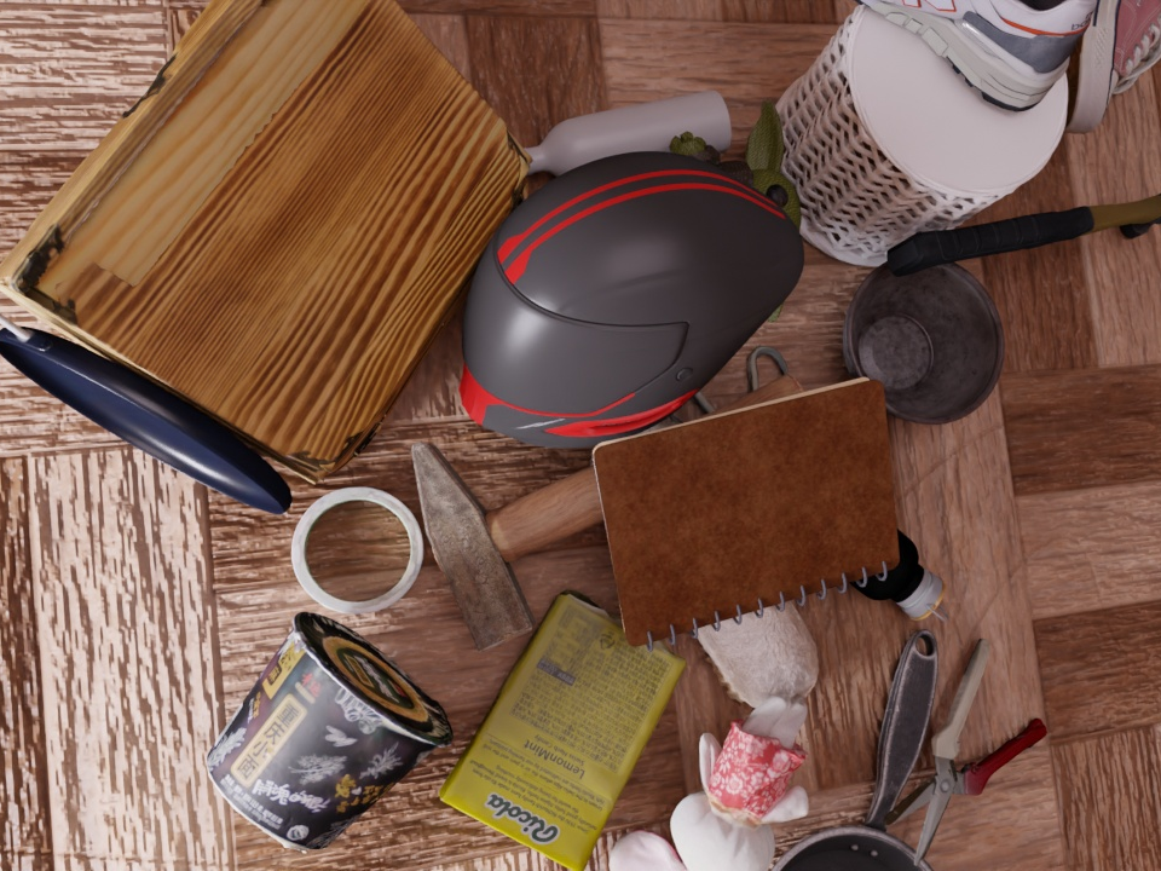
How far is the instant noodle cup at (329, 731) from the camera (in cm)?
76.2
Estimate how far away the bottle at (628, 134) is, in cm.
90.6
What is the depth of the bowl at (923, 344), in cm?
95.6
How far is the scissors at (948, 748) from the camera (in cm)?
93.3
